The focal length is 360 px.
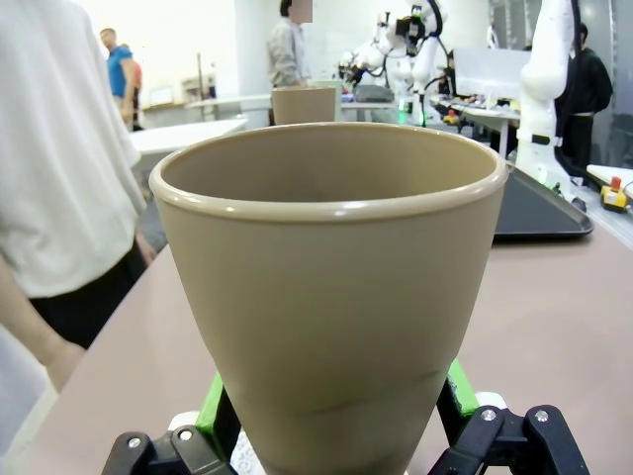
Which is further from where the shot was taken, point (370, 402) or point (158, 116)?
point (158, 116)

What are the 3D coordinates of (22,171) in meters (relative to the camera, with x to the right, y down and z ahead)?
(-0.387, -0.095, 0.353)

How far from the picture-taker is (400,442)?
0.300 ft

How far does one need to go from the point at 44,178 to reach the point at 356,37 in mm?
4948

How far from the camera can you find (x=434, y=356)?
0.242 ft

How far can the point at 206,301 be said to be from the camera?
6.7cm

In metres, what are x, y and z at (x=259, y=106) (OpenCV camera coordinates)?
(-0.598, -1.446, 3.589)

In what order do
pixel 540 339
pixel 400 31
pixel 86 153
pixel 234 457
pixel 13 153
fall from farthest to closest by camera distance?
pixel 400 31, pixel 86 153, pixel 13 153, pixel 540 339, pixel 234 457

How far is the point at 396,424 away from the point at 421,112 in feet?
7.665

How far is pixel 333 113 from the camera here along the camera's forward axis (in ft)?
1.495

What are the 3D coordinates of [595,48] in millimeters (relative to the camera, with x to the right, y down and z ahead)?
(2801, -1948, 2405)

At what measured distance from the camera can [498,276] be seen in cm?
31.9

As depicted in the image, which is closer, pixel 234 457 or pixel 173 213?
pixel 173 213

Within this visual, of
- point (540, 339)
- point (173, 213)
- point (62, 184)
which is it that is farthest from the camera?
point (62, 184)

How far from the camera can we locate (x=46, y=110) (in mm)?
380

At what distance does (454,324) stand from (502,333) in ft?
0.708

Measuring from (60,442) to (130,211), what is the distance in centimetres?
49.8

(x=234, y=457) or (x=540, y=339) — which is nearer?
(x=234, y=457)

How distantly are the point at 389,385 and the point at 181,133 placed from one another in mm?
1466

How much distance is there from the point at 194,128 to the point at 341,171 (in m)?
1.496

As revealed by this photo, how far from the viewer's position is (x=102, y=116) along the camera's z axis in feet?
1.676

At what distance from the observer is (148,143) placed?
1.190 m

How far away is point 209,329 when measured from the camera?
7.3 centimetres
